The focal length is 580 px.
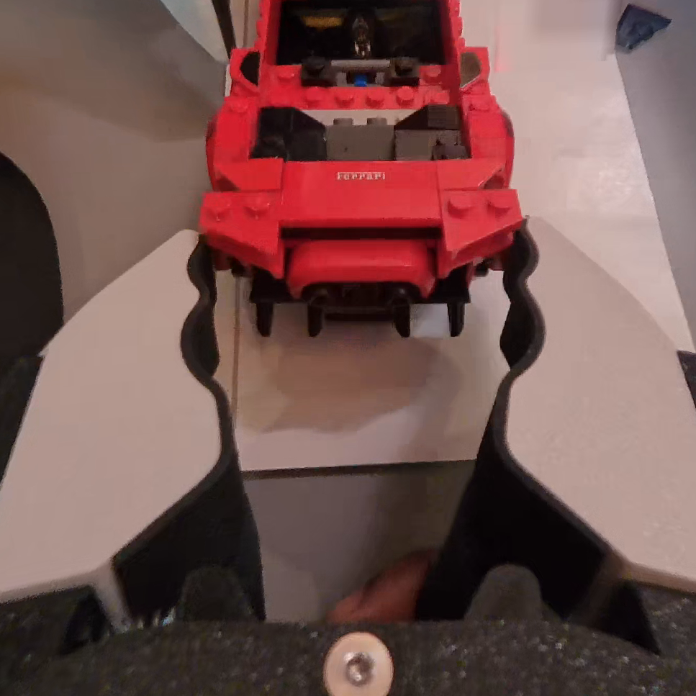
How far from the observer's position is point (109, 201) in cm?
17.4

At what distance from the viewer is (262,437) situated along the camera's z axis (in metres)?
0.154

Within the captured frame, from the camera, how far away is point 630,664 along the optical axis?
0.053 metres

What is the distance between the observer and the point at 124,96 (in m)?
0.182

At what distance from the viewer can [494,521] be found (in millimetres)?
77

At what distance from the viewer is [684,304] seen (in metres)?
0.158

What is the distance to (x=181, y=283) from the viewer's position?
0.343ft

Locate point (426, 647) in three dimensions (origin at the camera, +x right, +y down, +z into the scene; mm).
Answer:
(7, 26, 55)

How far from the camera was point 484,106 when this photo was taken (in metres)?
0.129

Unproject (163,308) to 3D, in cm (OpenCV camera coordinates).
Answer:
(-3.1, -0.8, 9.9)

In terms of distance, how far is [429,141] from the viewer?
12.8 cm
